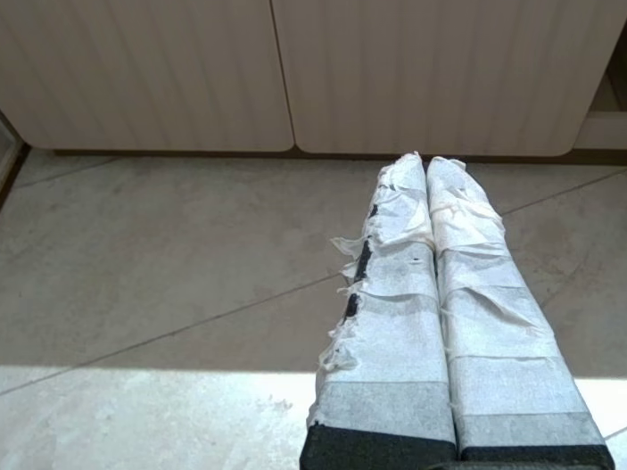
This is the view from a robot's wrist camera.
Find the distance between the surface at 370,100 and the camera. (in centimeters)

Estimated at 81.2 centimeters.

So how far away from us is the surface at 78,269 in this picture? (in centimeters)

It's roughly 90.1 centimeters from the lens.

Camera-wise, the surface at 299,35 or the surface at 364,137, which is closer?

The surface at 299,35 is nearer.

Estimate the depth separation of the surface at 77,142 relative to the surface at 114,383. (in centimeters)

by 15.8 centimeters

What's the z-distance of the surface at 332,7 from the camera? (in centimeters)

The depth is 68.4 centimeters.

